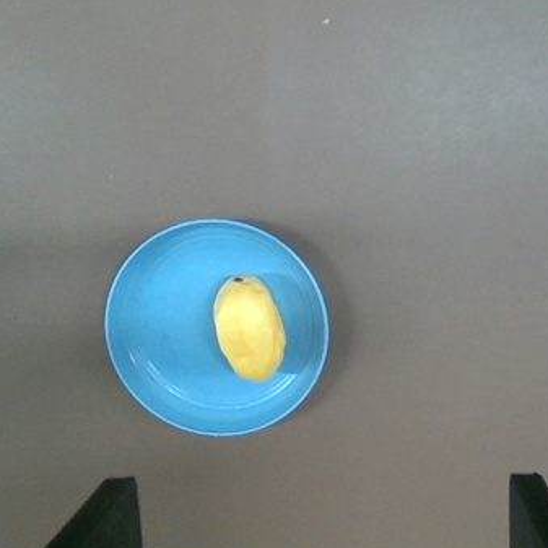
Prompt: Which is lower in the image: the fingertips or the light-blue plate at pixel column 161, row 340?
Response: The fingertips

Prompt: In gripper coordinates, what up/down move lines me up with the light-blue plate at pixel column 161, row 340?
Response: 0.062 m down

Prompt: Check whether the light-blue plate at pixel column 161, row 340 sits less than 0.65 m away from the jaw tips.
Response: Yes

